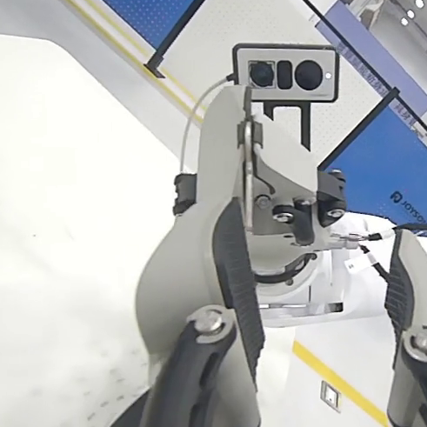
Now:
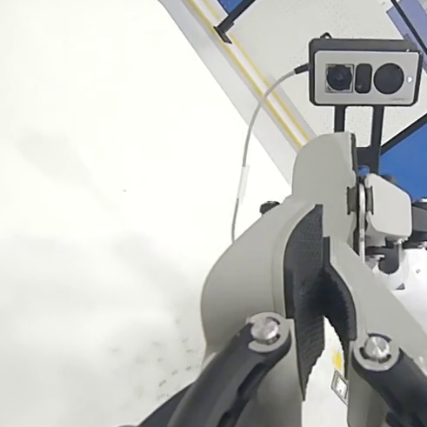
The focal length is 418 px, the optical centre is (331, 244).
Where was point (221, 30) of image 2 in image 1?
[151, 67]
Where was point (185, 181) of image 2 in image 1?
[104, 217]
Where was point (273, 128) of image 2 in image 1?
hidden
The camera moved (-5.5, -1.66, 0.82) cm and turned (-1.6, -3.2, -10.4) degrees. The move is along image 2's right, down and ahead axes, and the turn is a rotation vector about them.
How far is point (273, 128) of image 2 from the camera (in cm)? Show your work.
Match in image 1: hidden, so can't triangulate
Depth ≈ 306.1 cm
